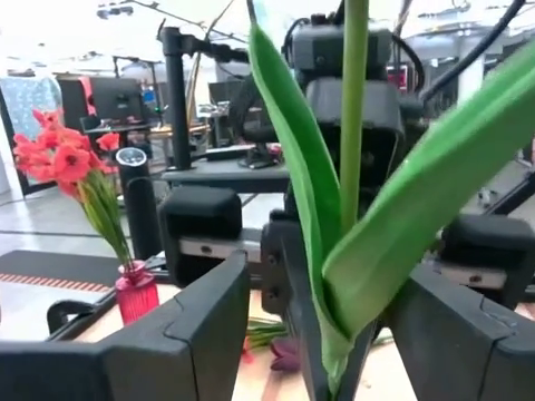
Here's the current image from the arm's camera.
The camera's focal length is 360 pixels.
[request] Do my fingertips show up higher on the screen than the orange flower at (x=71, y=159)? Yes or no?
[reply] No
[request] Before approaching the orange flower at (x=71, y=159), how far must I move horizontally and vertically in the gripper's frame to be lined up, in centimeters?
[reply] left by 22.1 and down by 2.5
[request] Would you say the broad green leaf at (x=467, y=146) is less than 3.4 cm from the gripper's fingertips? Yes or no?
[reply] No
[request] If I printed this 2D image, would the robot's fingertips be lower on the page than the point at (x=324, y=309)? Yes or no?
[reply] No
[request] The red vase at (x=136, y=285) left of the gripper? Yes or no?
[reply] Yes
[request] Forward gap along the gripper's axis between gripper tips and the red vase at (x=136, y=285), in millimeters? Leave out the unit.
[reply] 306
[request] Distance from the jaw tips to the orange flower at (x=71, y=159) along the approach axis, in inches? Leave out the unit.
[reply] 9.9
